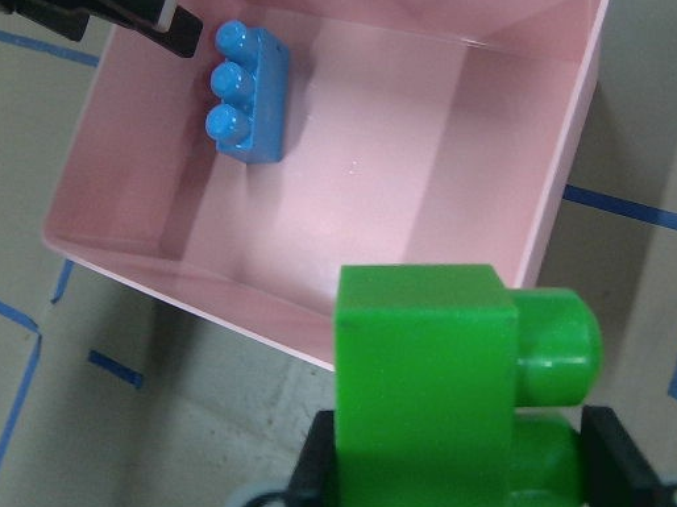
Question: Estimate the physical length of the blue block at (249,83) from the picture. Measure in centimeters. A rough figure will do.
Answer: 10

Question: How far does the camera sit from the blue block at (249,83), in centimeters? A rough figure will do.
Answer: 45

